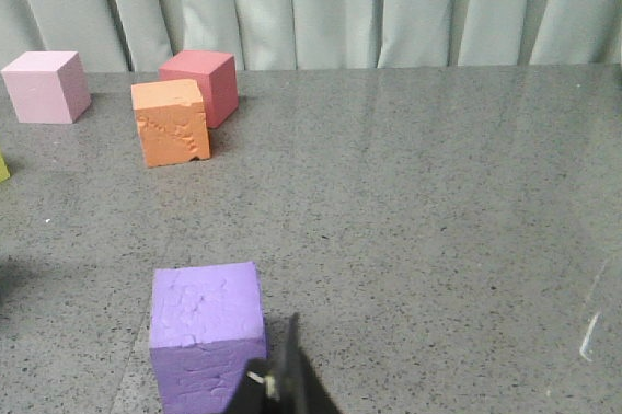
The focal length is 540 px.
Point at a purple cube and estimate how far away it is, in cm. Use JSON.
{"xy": [207, 329], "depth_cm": 27.4}
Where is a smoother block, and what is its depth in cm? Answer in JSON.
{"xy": [211, 68], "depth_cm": 55.4}
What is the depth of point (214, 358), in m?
0.275
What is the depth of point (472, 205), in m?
0.451
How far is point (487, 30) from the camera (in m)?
0.665
